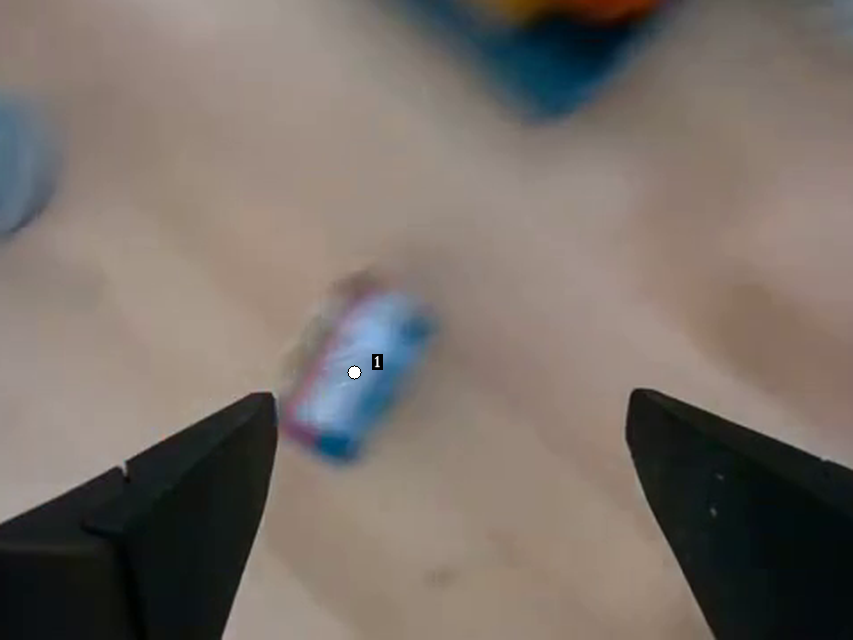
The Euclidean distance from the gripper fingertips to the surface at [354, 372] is 12.6 cm.
